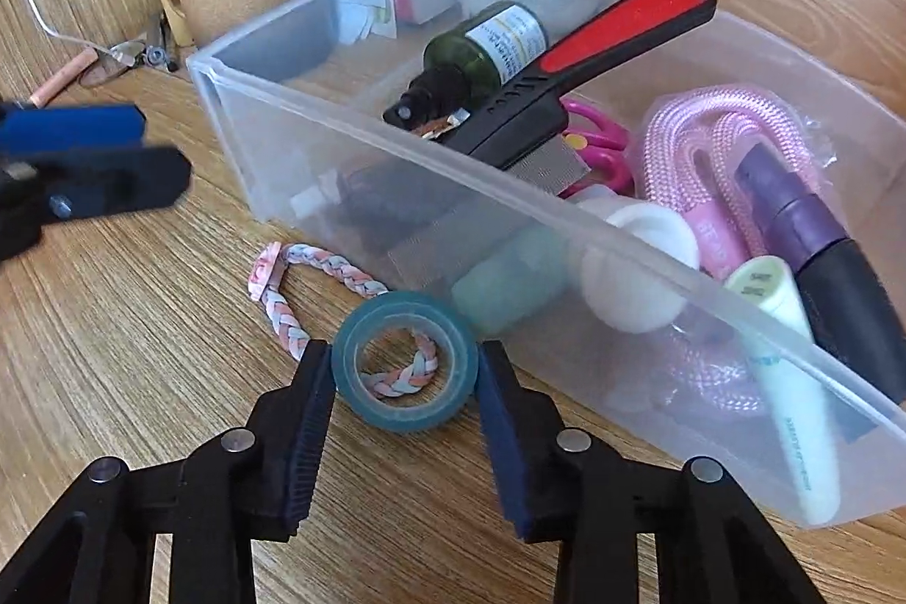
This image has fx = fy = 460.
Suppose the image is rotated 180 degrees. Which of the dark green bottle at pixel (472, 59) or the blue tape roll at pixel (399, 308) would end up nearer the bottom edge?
the dark green bottle
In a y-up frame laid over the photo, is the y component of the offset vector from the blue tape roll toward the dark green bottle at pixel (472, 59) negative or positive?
positive
